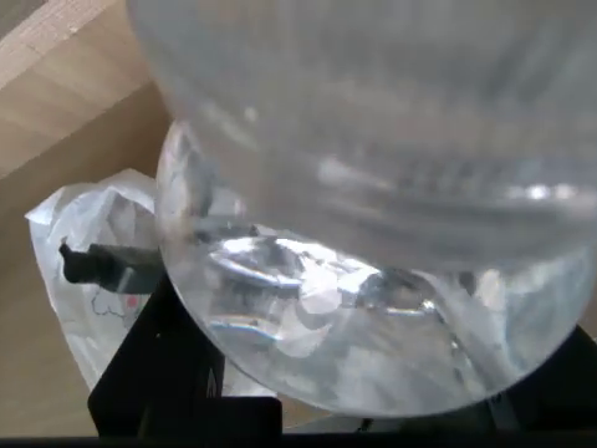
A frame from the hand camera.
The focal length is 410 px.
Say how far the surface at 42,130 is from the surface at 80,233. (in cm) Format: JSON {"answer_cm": 16.8}
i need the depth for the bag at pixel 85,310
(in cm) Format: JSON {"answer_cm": 49.3}
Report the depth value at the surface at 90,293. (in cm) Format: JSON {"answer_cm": 50.2}
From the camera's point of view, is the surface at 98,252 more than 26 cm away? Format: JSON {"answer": true}
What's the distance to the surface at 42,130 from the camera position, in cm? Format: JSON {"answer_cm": 49.8}
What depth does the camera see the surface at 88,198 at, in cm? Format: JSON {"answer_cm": 41.4}
